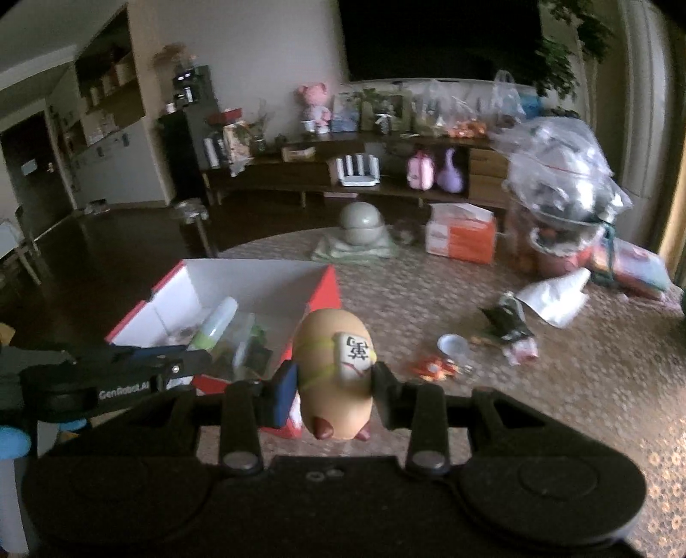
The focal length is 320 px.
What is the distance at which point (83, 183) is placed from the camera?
339.7cm

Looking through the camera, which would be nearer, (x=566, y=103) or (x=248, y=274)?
(x=248, y=274)

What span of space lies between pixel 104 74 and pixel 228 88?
1.81 meters

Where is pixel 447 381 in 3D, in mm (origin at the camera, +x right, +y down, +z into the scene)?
(139, 110, 374)

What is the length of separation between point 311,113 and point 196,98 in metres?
1.10

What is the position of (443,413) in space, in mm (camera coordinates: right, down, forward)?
(27, 31, 74)

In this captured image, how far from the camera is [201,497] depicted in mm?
43

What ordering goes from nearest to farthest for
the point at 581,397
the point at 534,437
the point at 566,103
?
the point at 534,437, the point at 581,397, the point at 566,103

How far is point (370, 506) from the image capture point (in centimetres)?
4.5

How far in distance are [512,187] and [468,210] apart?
3.84 inches

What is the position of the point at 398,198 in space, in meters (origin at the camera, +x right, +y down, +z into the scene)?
(0.410, -0.624, 2.011)

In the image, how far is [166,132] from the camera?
222.8 cm

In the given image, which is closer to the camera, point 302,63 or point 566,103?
point 566,103

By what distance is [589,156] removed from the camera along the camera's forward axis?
1.078 feet

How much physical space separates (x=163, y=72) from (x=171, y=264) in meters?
1.93

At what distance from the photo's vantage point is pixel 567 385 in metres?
0.33

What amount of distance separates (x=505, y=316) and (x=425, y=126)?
1.47 metres

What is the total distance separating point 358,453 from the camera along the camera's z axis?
0.32 meters

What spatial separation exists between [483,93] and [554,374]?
1711 mm

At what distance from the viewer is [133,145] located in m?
2.49

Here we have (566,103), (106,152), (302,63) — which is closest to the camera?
(566,103)

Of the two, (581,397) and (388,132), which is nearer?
(581,397)

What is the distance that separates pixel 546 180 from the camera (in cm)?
39.7
